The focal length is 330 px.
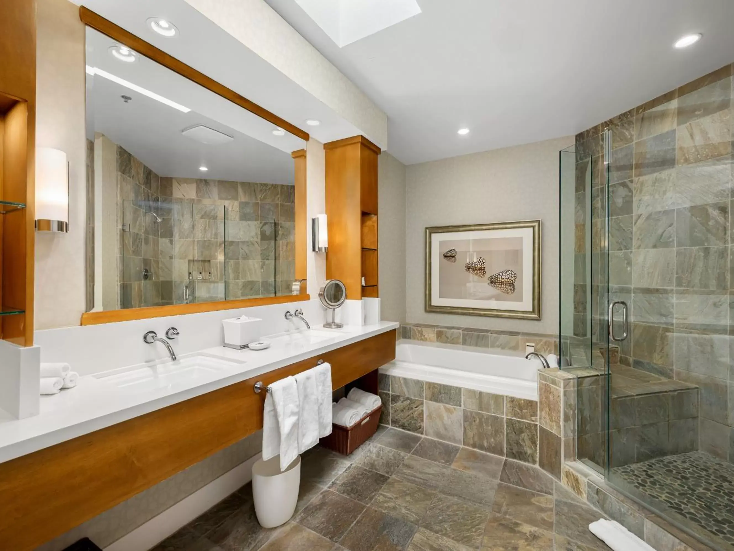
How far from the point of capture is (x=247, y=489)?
2.08 m

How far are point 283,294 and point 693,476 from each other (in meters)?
2.59

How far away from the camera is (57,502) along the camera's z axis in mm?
896

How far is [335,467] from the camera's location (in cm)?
230

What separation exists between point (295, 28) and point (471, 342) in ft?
9.95

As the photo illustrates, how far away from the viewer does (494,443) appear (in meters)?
2.44

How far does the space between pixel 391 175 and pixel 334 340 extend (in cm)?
233

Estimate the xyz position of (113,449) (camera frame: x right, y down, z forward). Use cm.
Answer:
(-78, 54, 102)

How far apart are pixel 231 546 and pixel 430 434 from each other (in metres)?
1.60

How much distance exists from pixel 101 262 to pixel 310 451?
1.91 m

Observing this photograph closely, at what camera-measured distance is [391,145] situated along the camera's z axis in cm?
349

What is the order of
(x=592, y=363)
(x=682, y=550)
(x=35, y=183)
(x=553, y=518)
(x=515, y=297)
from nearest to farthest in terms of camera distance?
(x=35, y=183) → (x=682, y=550) → (x=553, y=518) → (x=592, y=363) → (x=515, y=297)

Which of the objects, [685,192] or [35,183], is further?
[685,192]

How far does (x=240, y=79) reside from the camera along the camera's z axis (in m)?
1.84

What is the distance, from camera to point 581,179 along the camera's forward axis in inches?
90.0

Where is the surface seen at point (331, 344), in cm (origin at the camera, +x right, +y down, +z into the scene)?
(-21, 41, 200)

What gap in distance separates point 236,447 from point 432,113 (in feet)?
9.40

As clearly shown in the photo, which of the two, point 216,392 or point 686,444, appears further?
point 686,444

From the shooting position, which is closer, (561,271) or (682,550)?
(682,550)

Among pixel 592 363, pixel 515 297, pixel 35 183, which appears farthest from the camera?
pixel 515 297

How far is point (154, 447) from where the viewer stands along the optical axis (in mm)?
1131

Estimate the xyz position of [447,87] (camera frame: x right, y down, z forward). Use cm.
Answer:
(57, -134, 237)

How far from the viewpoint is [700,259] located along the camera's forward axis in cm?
185
